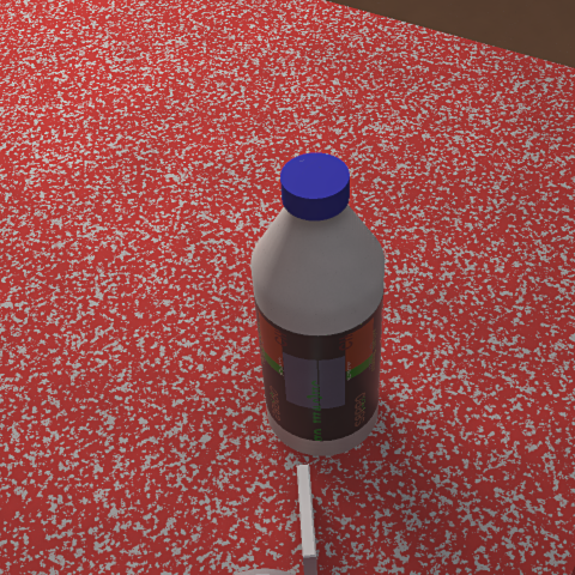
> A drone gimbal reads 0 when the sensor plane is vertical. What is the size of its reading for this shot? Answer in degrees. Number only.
48
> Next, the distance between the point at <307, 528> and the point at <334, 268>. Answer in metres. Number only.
0.131
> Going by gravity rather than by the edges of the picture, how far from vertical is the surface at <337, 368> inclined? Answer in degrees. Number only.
0
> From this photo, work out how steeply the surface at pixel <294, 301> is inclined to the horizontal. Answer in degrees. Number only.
63
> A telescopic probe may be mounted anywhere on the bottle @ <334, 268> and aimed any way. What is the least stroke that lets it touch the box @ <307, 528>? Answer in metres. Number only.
0.023
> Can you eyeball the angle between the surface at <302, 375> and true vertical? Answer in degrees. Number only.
0
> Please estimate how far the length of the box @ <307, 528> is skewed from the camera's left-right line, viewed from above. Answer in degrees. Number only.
87
